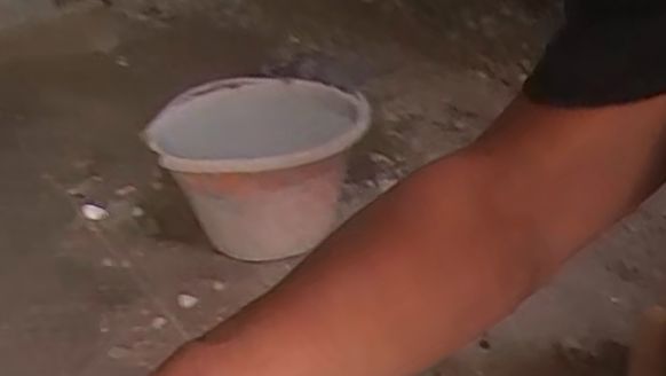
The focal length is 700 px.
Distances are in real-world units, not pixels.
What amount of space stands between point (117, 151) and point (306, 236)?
0.419m

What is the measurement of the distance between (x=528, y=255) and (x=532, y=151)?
1.92 inches

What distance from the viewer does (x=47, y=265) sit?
0.892m

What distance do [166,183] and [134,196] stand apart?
0.228 ft

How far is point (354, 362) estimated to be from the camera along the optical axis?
0.292m

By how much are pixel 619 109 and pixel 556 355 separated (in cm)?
45.8

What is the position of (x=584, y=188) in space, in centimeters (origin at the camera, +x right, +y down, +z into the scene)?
(11.1, 0.0, 31.0)

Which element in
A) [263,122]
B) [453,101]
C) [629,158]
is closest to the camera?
[629,158]

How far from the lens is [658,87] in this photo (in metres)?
0.265

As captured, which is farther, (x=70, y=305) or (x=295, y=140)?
(x=295, y=140)

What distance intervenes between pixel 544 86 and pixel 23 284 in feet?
2.414

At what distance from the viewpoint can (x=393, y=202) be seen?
1.067ft

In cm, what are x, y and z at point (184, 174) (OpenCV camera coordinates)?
(-17.1, -1.5, 81.3)

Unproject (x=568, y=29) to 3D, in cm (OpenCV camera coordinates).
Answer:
(10.7, -7.2, 32.1)

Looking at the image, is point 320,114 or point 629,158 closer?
point 629,158

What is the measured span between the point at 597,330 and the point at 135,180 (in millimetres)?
709

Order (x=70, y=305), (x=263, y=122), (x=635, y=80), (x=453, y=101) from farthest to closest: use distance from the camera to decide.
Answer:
(x=453, y=101) > (x=263, y=122) > (x=70, y=305) > (x=635, y=80)

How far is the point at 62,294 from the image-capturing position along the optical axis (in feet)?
2.795

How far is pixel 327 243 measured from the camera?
318 millimetres

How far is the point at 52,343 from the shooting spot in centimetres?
76.1

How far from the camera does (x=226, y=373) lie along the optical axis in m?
0.266

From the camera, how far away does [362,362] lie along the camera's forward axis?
11.60 inches

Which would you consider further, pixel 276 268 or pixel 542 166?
pixel 276 268
